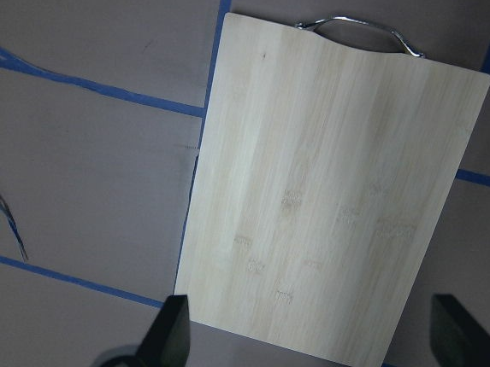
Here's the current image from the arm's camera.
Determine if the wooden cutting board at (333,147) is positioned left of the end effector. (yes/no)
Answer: No
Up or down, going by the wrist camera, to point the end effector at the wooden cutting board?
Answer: Up
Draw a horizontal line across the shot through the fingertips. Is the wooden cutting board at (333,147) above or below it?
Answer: Above
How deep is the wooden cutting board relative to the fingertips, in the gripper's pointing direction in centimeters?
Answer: Approximately 22.3 cm
